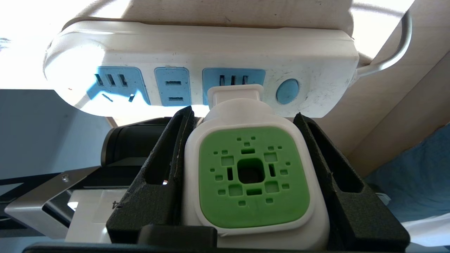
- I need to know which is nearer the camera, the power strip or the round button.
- The power strip is nearer the lens.
